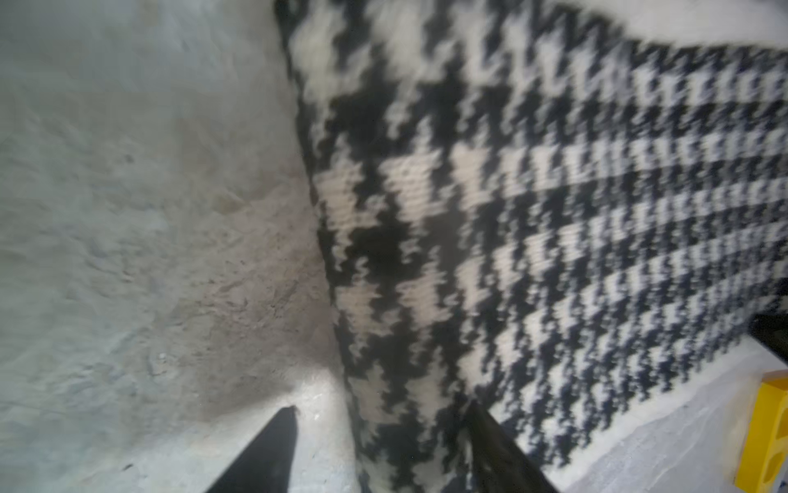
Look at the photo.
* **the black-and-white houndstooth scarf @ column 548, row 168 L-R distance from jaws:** Right 0.057 m
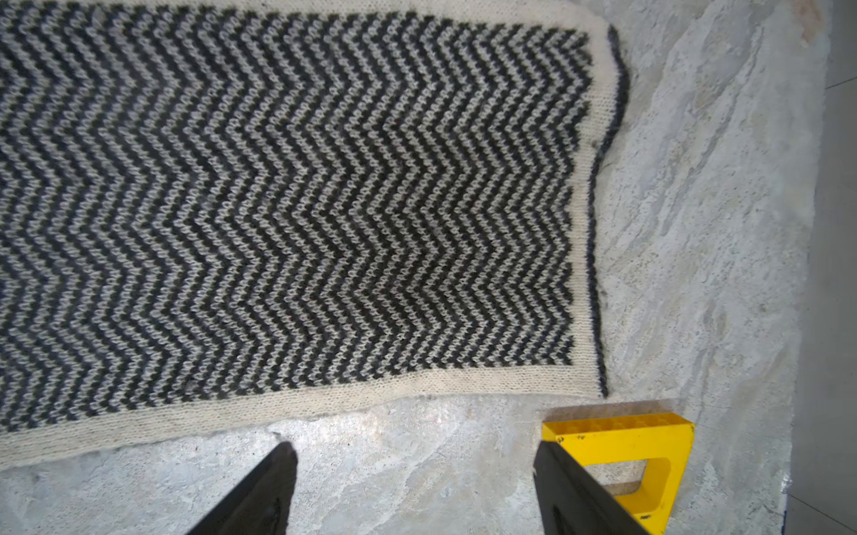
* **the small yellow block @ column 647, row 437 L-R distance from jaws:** Right 0.146 m
